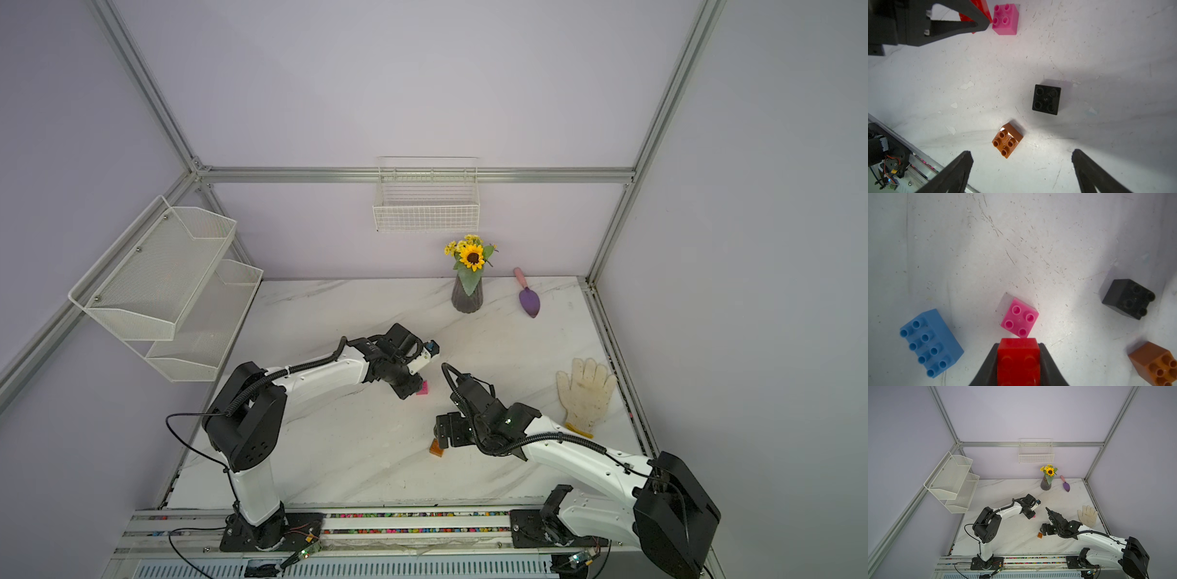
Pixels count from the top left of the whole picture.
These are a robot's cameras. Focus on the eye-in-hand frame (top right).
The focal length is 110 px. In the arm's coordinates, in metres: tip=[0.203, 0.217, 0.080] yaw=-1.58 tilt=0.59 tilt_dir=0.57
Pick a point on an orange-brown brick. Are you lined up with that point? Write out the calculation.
Orange-brown brick: at (1007, 140)
Where the gripper would land: (1037, 133)
Error right in the picture ≈ -0.038 m
Error up in the picture ≈ -0.009 m
Picture right, in the arm's axes = (cos(yaw), sin(yaw)) = (cos(-1.58), sin(-1.58)) = (-0.009, -1.000)
Picture up, in the arm's axes = (-sin(yaw), cos(yaw)) = (1.000, -0.009)
Move = error right × picture right + error up × picture up = -0.038 × (-0.009, -1.000) + (-0.009) × (1.000, -0.009) = (-0.009, 0.038) m
Target = tip + move = (0.203, 0.217) + (-0.009, 0.038) = (0.194, 0.255) m
Length of the move = √((-0.009)² + 0.038²) = 0.039 m
Lined up (within 0.02 m)? 0.039 ≥ 0.02, so no
